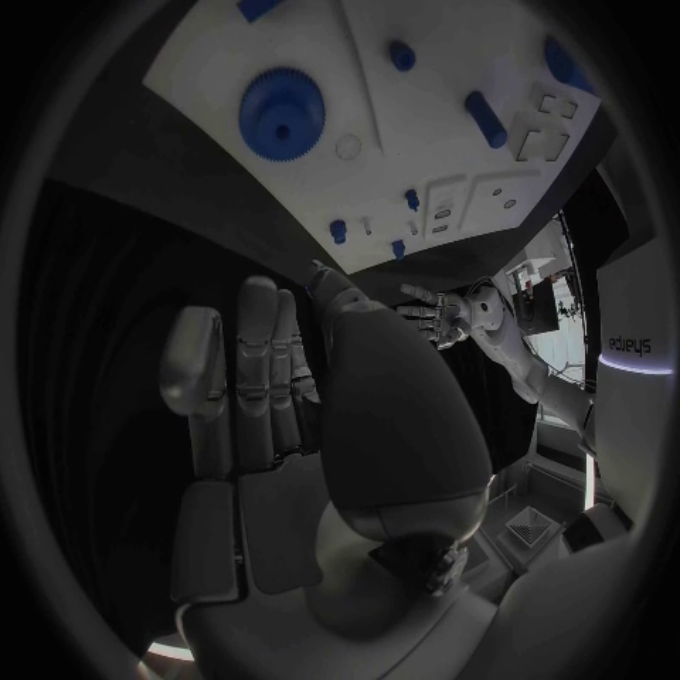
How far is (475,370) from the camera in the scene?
3.801ft

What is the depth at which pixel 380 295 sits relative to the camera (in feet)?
1.931

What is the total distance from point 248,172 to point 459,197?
249mm

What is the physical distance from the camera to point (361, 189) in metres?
0.186

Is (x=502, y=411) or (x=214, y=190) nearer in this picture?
(x=214, y=190)

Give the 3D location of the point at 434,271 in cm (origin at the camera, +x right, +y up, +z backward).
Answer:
(26.3, 14.6, -45.5)

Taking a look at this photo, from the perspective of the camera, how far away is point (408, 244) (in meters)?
0.314

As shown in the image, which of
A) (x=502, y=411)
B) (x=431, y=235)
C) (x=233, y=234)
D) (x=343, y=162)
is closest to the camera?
(x=343, y=162)

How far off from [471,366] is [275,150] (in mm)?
1494

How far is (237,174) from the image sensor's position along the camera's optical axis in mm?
138

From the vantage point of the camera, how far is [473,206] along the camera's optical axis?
0.206 metres

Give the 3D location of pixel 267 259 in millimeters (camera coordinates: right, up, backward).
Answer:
(-113, 104, -287)

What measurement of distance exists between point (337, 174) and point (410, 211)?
122mm

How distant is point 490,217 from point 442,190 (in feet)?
0.467

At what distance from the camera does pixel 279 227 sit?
22.3 cm

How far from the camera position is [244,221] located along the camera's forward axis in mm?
196

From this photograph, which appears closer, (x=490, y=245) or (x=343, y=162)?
(x=343, y=162)
